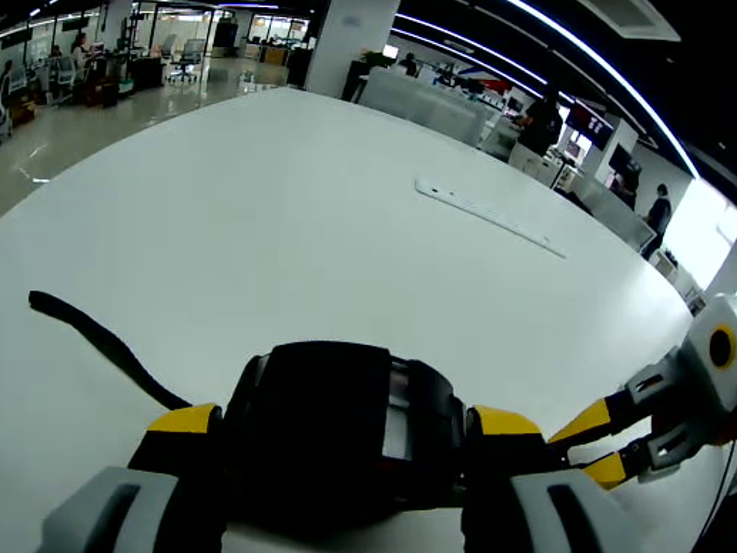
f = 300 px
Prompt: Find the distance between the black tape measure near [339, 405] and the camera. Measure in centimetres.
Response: 7.1 centimetres.

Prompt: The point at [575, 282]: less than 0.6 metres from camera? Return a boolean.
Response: True

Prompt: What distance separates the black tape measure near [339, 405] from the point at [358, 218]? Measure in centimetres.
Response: 25.7 centimetres.

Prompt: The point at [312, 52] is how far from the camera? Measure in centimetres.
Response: 398.8 centimetres.

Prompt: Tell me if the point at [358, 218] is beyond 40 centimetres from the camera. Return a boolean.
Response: False

